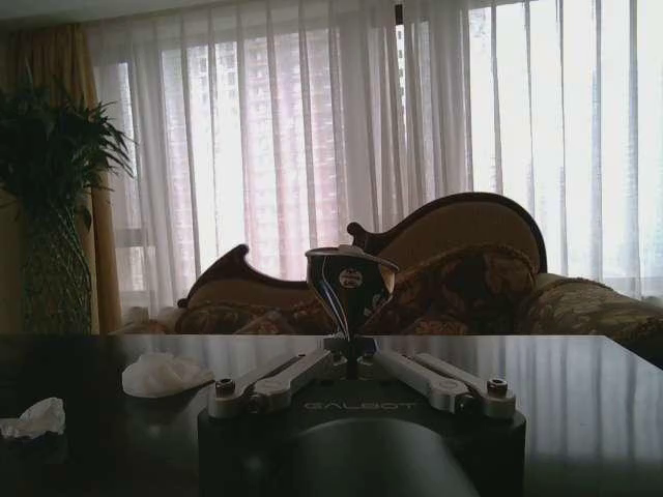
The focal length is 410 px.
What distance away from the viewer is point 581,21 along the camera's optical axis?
217.0cm

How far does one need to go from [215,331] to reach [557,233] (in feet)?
6.201

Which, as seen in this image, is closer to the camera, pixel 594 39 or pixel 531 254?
pixel 531 254

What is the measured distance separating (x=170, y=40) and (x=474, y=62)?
1870 mm

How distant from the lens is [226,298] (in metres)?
1.859

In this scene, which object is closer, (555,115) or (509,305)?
(509,305)

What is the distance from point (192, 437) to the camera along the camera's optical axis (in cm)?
32.8

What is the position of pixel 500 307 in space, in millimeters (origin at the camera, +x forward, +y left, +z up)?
(1436, -617, -199)

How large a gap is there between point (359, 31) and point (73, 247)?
1.963 meters

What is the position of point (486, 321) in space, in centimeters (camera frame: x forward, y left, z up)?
(144.3, -56.8, -25.2)

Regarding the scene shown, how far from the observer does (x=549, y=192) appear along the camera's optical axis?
2.248 metres

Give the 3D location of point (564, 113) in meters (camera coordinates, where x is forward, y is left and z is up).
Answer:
(2.206, -1.300, 0.757)

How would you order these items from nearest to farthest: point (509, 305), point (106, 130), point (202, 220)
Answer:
point (509, 305), point (106, 130), point (202, 220)

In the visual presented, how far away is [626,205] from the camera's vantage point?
2.169m

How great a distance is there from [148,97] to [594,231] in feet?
9.160

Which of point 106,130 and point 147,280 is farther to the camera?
point 147,280

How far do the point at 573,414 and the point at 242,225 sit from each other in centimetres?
233.7

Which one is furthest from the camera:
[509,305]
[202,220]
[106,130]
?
[202,220]

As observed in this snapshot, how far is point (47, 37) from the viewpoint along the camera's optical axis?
252.3 centimetres

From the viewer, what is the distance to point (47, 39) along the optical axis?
2524mm

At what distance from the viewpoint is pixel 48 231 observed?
6.428 feet

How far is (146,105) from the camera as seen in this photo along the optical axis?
2610 millimetres

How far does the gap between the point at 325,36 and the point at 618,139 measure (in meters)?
1.729
